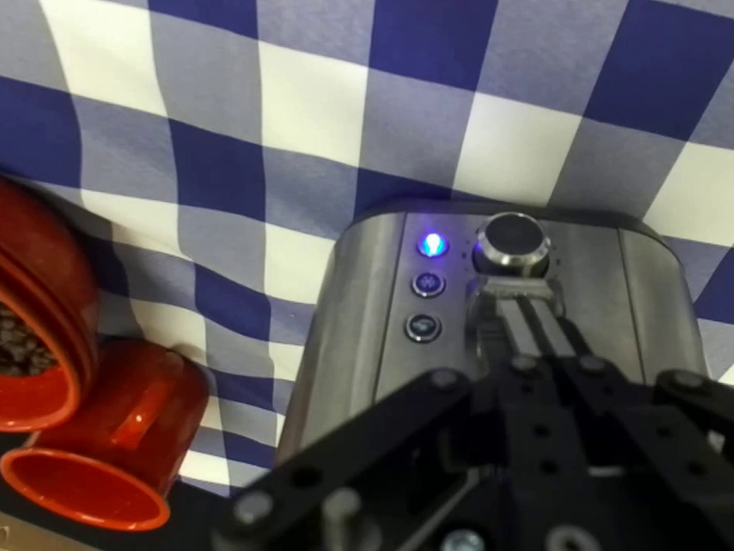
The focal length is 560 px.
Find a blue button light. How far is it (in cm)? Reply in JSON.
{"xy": [433, 244], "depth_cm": 20.0}
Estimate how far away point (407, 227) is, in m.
0.208
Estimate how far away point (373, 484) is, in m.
0.097
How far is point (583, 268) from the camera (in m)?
0.197
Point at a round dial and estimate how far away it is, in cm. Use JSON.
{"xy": [513, 238], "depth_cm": 18.7}
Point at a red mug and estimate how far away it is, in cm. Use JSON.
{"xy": [134, 428], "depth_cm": 29.5}
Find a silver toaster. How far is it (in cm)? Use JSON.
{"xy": [602, 282], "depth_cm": 19.4}
